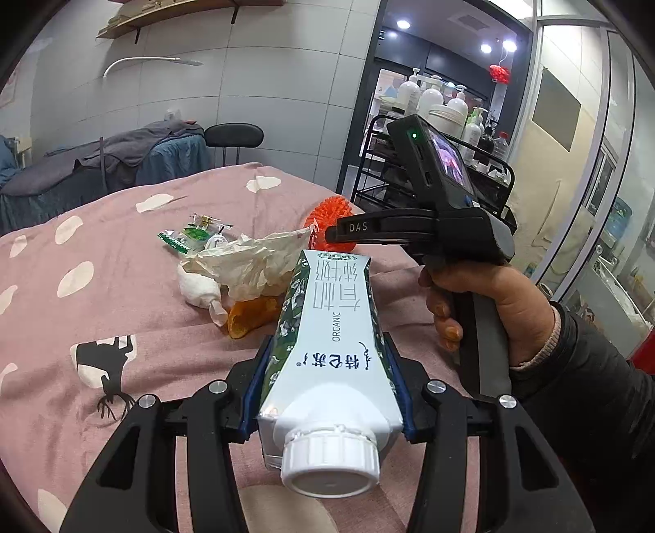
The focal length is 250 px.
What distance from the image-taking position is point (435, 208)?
0.479 feet

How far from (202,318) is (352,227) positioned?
0.160m

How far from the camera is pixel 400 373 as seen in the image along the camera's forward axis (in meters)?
0.085

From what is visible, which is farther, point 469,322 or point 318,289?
point 469,322

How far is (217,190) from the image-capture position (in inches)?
14.63

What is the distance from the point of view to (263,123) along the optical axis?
3.668 ft

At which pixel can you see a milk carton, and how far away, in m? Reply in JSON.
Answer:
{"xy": [328, 324], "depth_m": 0.097}

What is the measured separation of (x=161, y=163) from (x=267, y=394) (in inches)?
38.08

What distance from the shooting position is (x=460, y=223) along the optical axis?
0.127 m

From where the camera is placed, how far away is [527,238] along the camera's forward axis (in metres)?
1.527

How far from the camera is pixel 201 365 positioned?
157 mm

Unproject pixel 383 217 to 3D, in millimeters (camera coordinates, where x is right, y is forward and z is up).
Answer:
(35, 155, 37)

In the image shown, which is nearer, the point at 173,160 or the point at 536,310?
the point at 536,310

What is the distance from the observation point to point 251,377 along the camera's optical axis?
83mm

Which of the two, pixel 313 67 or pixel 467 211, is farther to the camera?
pixel 313 67

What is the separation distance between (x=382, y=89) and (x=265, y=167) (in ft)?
13.252

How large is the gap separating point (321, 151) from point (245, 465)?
4.468 feet

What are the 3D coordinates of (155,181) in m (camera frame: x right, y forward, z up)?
(-0.633, 0.715, 0.342)
